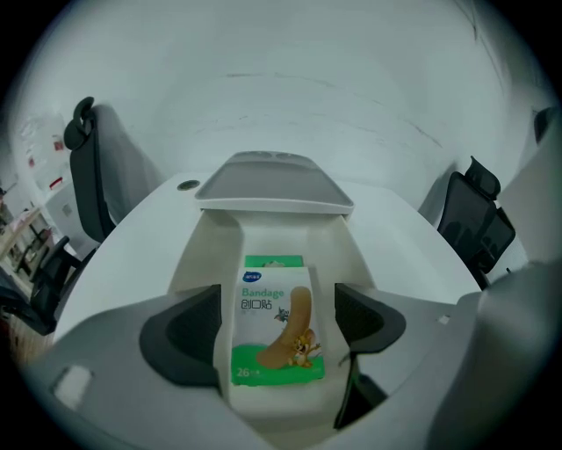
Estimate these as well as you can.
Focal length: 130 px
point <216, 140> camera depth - 37.2cm
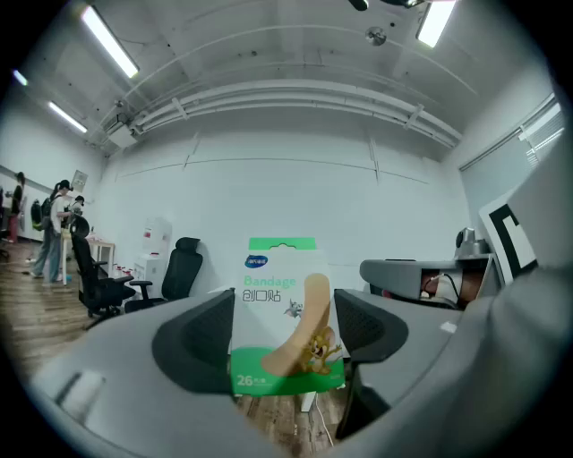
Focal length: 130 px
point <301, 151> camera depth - 149.7cm
